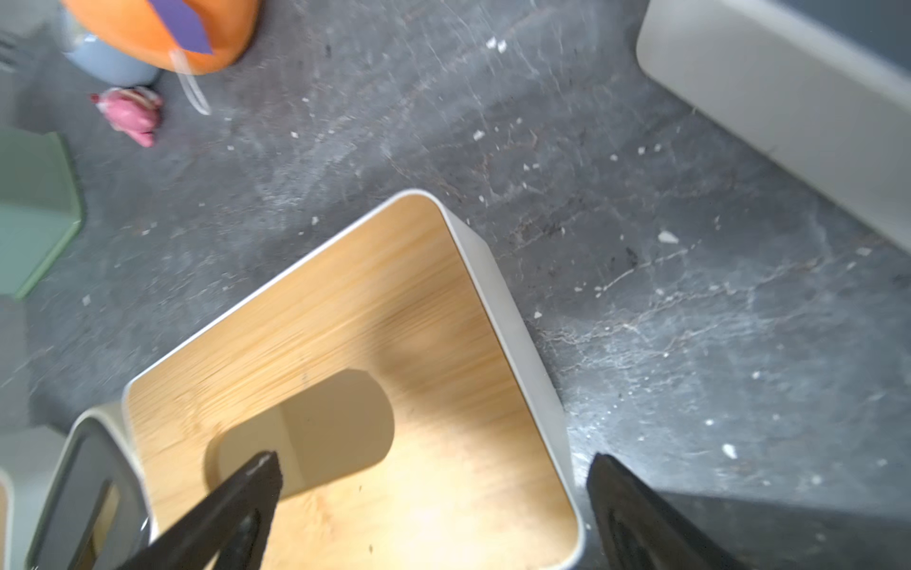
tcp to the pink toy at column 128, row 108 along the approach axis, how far Estimated 10.3 in.
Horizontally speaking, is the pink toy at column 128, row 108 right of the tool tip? no
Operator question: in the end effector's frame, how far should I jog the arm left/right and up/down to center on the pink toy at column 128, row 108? Go 11.2 in left and 3.7 in up.
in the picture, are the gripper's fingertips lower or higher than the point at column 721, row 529 In the picture, the gripper's fingertips appear higher than the point at column 721, row 529.
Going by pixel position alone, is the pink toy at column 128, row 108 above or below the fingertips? In the image, the pink toy at column 128, row 108 is above the fingertips.
